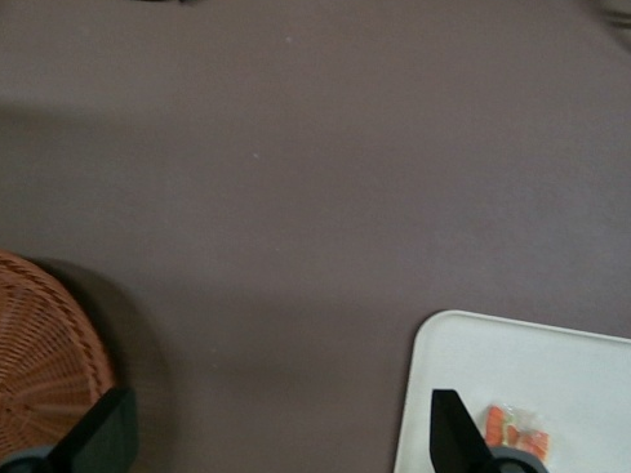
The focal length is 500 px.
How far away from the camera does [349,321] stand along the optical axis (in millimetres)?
444

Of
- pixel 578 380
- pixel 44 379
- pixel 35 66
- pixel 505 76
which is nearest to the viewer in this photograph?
pixel 578 380

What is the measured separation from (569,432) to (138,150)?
458 millimetres

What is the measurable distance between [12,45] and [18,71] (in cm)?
2.8

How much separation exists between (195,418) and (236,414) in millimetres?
39

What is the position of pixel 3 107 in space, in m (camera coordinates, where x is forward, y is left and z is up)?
(0.509, 0.316, 0.131)

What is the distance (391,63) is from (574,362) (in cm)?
30.2

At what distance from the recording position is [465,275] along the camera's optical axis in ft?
1.41

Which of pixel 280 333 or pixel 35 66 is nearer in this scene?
pixel 280 333

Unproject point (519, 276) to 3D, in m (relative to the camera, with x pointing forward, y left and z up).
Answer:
(0.423, -0.174, -0.034)

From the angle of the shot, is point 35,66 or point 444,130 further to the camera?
point 35,66

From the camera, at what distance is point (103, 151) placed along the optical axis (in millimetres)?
489

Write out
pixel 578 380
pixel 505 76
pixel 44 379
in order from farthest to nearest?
pixel 44 379 > pixel 505 76 > pixel 578 380

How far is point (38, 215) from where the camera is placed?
496 mm

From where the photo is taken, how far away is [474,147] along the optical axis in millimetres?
435

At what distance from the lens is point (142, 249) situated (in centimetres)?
47.7

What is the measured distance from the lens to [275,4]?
470 mm

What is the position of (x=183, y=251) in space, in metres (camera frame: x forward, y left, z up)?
(0.471, 0.123, -0.015)

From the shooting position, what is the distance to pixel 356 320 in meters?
0.44

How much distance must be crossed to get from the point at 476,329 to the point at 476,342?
1.1cm

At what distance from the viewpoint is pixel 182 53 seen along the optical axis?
48.2 cm

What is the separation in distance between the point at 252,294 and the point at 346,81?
0.21 metres

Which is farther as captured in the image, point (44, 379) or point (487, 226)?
point (44, 379)
